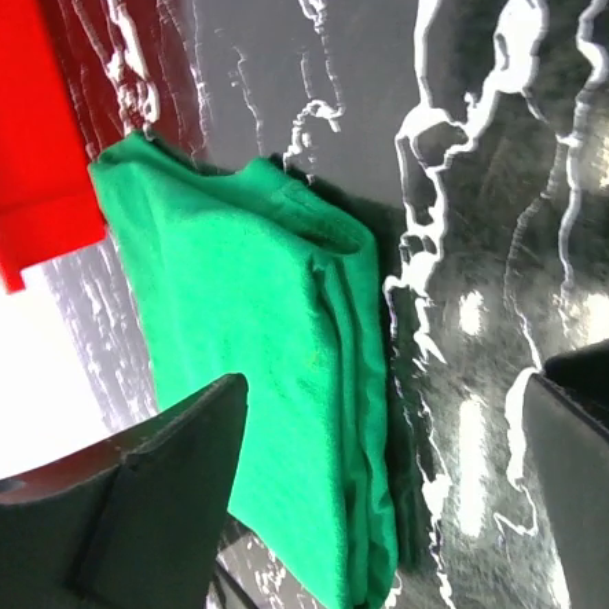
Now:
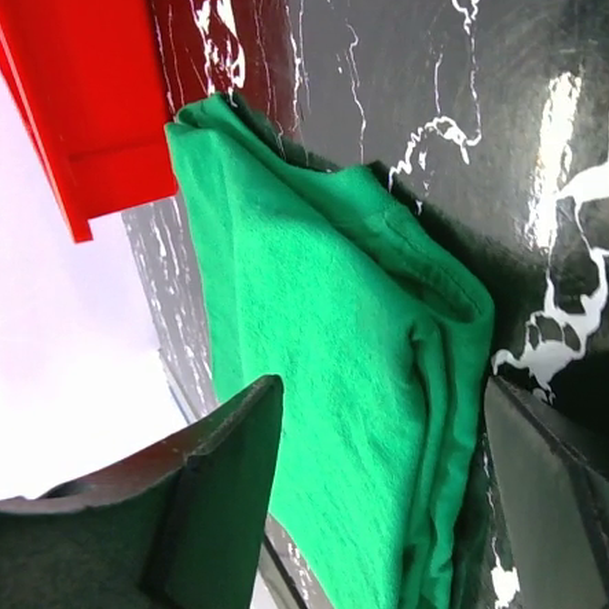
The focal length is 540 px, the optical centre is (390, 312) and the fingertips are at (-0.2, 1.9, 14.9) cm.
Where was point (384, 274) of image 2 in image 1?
[287, 232]
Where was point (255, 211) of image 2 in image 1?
[177, 214]
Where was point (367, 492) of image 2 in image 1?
[305, 436]
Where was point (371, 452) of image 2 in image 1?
[301, 392]
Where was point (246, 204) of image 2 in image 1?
[169, 211]
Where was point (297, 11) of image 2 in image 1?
[193, 45]
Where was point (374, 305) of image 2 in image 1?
[285, 258]
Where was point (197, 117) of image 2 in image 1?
[117, 156]
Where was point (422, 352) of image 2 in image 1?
[323, 281]
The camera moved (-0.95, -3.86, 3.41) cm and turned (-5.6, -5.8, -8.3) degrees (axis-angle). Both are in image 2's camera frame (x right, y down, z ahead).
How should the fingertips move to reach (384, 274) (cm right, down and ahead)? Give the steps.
Match in image 1: (287, 232)
Lens distortion: small
Without the rotation = (287, 232) rotated by (5.6, 5.8, 8.3) degrees = (358, 168)
Disparity in y = 168 − 274 = -106 px
Pixels from centre = 168 − 312 = -144 px
Depth = (focal length × move down − pixels from centre × move ahead) / disparity = (540 × (-3.86) − (-144) × 3.41) / (-106) = (-2084.4 − (-491.04)) / (-106) = -1593.36 / (-106) = 15.0 cm
Right of the camera = (x − centre x) × depth / focal length = (384 − 390) × 15.0 / 540 = -0.2 cm
Down from the camera = (y − centre y) × depth / focal length = (274 − 312) × 15.0 / 540 = -1.1 cm
From the fingertips = (right, down, depth) − fingertips = (-0.2, -1.1, 15.0) − (-0.2, 1.9, 14.9) = (0.0, -3.0, 0.1) cm
Between the fingers? no
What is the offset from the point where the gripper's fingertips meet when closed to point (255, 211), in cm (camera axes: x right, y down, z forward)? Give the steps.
Match in image 1: (177, 214)
Lens distortion: small
Without the rotation = (177, 214) rotated by (5.6, 5.8, 8.3) degrees = (253, 137)
Disparity in y = 137 − 211 = -74 px
Pixels from centre = 137 − 312 = -175 px
Depth = (focal length × move down − pixels from centre × move ahead) / disparity = (540 × (-3.86) − (-175) × 3.41) / (-74) = (-2084.4 − (-596.75)) / (-74) = -1487.65 / (-74) = 20.1 cm
Right of the camera = (x − centre x) × depth / focal length = (255 − 390) × 20.1 / 540 = -5.0 cm
Down from the camera = (y − centre y) × depth / focal length = (211 − 312) × 20.1 / 540 = -3.8 cm
From the fingertips = (right, down, depth) − fingertips = (-5.0, -3.8, 20.1) − (-0.2, 1.9, 14.9) = (-4.8, -5.7, 5.2) cm
Between the fingers? no
